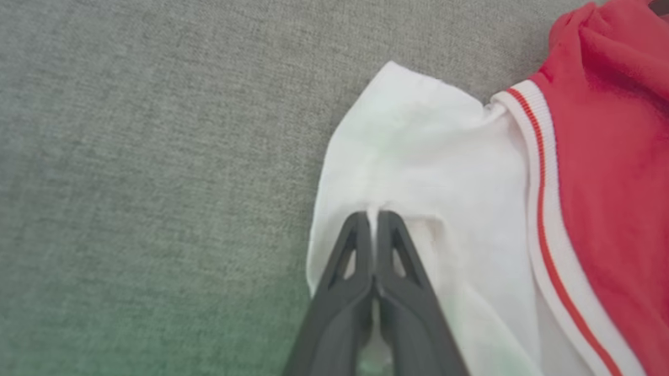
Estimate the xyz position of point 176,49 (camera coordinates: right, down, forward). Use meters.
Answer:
(-0.045, -0.040, 0.122)

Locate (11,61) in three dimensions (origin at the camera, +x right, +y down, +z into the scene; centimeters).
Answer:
(-8.3, -3.3, 11.0)

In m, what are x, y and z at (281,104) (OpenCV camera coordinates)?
(-0.015, -0.025, 0.124)

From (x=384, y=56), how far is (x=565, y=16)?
96mm

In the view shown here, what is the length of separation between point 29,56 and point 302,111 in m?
0.07

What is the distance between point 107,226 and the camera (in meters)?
0.10

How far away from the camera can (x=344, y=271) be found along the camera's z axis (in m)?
0.08

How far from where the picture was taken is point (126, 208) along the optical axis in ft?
0.35

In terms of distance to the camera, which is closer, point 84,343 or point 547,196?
point 84,343

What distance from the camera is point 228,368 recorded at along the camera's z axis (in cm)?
10.1

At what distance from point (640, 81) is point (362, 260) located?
0.538 ft

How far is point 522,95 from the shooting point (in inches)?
5.45

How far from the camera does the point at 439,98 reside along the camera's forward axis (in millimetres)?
127

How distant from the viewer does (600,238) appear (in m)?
0.13

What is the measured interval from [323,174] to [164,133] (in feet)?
0.14

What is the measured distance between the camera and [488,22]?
16.2 centimetres

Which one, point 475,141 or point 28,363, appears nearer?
point 28,363

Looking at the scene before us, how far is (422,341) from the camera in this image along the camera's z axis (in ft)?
0.22

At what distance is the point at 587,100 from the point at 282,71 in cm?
12.6
